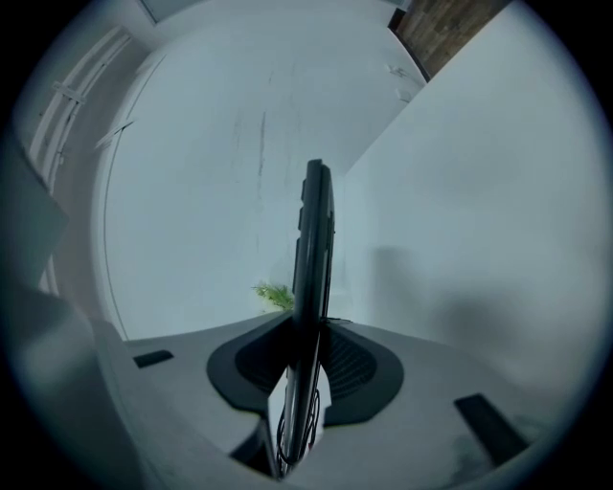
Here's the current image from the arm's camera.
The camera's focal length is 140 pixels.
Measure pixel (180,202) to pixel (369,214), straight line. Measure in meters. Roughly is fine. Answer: They're about 0.70 m apart.
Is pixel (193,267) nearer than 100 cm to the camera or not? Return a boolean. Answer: True
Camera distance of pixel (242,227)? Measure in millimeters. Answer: About 499 mm from the camera.
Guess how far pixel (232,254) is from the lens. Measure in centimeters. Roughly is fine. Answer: I'd say 50 cm.
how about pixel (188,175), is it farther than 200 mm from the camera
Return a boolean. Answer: True
